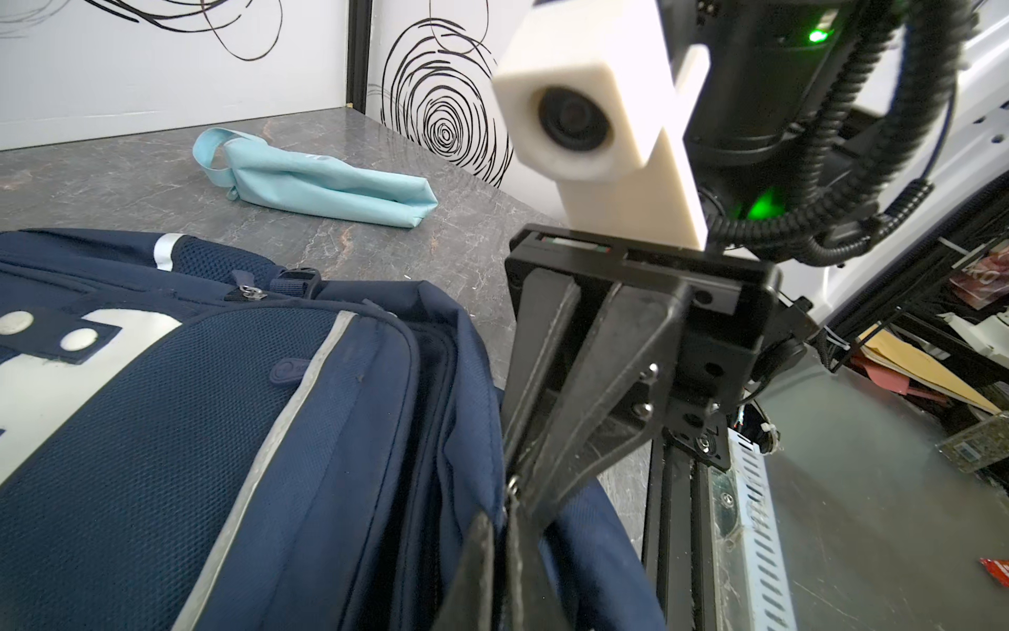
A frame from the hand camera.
(1) Width of the bag at (289, 180) please.
[1] 5 cm
[2] 7 cm
[3] 3 cm
Solution: 2
(2) Report the depth value at the bag at (289, 180).
[1] 17 cm
[2] 26 cm
[3] 40 cm
Solution: 3
